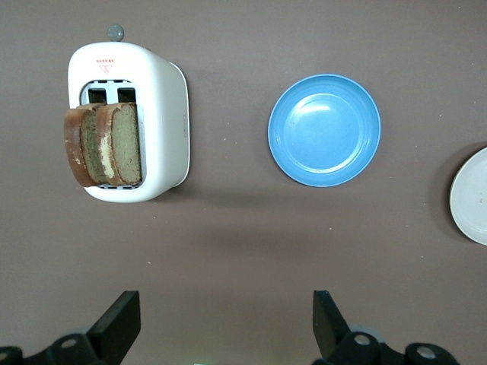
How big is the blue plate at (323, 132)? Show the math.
Actual span ≈ 19.9 cm
Edge pixels: (324, 74), (324, 186)
Span in pixels = 186 − 74 = 112 px
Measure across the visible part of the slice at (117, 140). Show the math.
Actual span ≈ 9.9 cm
Edge pixels: (115, 104), (121, 185)
Span in pixels = √((121 − 115)² + (185 − 104)²) = 81 px
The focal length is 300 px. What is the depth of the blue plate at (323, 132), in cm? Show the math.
Distance = focal length × actual span / span in pixels = 300 × 19.9 / 112 = 53.3 cm
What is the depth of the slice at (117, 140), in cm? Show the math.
Distance = focal length × actual span / span in pixels = 300 × 9.9 / 81 = 36.7 cm
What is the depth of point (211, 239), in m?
0.602
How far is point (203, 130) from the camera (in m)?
0.559
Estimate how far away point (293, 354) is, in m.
0.644
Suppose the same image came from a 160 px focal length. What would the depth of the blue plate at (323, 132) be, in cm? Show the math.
Distance = focal length × actual span / span in pixels = 160 × 19.9 / 112 = 28.4 cm
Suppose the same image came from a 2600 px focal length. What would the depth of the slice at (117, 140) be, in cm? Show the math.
Distance = focal length × actual span / span in pixels = 2600 × 9.9 / 81 = 317.8 cm
